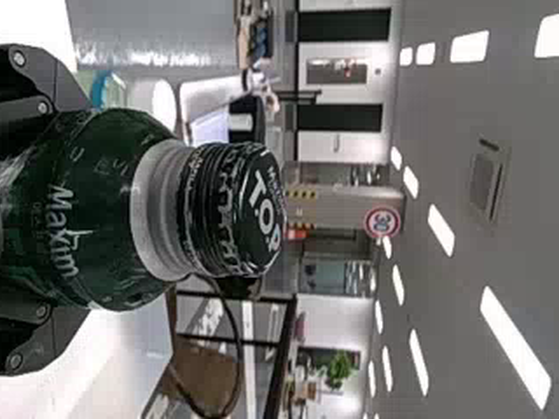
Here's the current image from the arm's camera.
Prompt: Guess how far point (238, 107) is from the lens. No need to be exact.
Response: Around 143 centimeters.

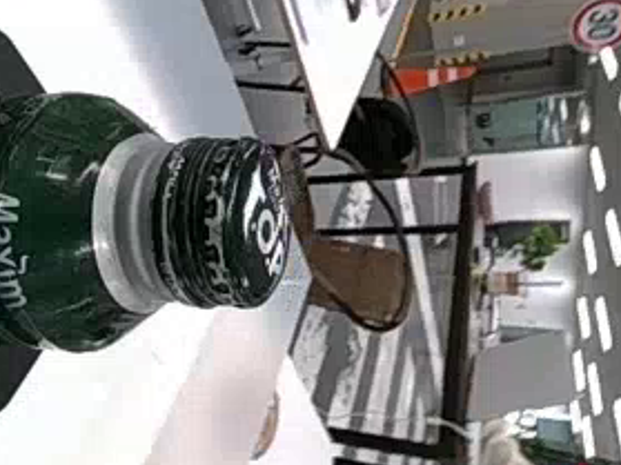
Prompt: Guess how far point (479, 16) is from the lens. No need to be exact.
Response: Around 746 centimeters.

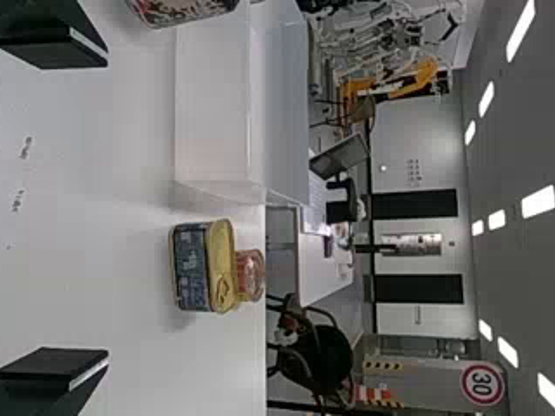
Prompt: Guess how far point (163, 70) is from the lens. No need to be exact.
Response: Around 44 centimeters.

